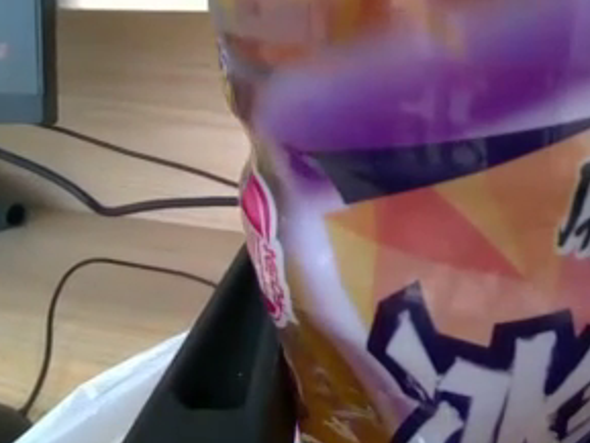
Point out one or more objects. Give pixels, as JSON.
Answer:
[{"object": "purple-orange label", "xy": [529, 292]}]

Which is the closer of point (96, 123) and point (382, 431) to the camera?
point (382, 431)

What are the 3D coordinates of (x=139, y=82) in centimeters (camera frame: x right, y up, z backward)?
(-10.4, 9.5, -48.3)

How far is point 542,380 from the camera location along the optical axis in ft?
0.220

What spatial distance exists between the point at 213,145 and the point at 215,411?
412mm

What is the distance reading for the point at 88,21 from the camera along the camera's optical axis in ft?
1.555

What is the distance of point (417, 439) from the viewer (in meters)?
0.074

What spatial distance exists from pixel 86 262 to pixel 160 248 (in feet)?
0.151

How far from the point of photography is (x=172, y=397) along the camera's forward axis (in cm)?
8.4

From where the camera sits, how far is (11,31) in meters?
0.361

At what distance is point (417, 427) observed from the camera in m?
0.073

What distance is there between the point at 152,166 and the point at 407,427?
0.455 metres

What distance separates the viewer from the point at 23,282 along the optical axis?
0.439 meters

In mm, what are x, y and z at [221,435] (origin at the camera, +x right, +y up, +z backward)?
(-8, -24, -77)

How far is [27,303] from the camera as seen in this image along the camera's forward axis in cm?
41.1

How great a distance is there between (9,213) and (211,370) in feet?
1.577
